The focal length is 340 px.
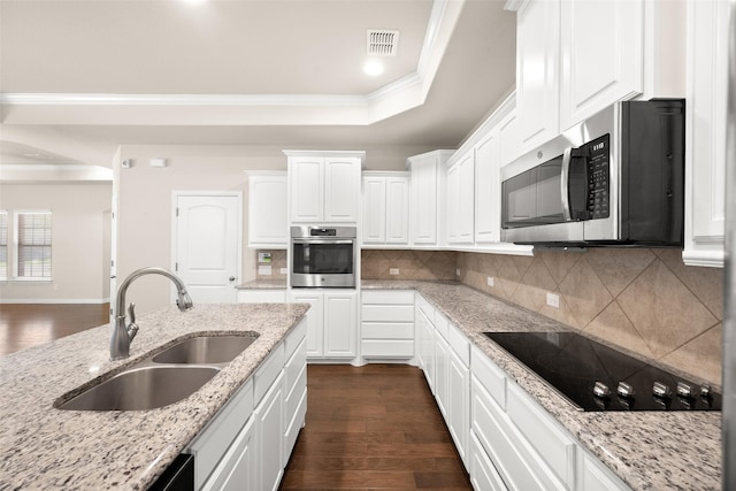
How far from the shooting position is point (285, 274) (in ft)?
14.3

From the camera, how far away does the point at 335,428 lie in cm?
247

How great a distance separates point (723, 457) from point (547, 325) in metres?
1.95

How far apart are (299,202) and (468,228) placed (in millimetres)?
1865

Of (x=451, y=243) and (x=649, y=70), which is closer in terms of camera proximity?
(x=649, y=70)

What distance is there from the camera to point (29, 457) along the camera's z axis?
71cm

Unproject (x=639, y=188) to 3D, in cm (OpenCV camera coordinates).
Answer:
(79, -17, 100)

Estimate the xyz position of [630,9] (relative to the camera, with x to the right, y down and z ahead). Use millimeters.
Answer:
(781, -700, 1023)

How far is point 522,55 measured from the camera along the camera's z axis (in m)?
1.65

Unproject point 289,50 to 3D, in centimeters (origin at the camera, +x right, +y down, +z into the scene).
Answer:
(-65, -161, 283)

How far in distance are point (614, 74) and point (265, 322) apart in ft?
6.10

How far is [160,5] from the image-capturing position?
7.75 feet

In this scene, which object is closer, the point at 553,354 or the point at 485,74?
the point at 553,354

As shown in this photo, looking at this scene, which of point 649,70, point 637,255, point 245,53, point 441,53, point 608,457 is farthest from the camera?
point 245,53

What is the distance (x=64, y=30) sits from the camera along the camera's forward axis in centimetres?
266

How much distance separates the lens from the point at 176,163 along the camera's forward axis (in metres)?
4.54

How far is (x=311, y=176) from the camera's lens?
3814mm

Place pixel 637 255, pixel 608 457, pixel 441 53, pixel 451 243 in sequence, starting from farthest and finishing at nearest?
pixel 451 243 → pixel 441 53 → pixel 637 255 → pixel 608 457

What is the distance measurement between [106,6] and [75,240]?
23.9ft

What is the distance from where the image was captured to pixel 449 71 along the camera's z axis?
260 centimetres

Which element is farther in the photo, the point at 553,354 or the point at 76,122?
the point at 76,122

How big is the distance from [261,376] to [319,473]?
986 millimetres

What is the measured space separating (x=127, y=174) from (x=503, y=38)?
468 cm
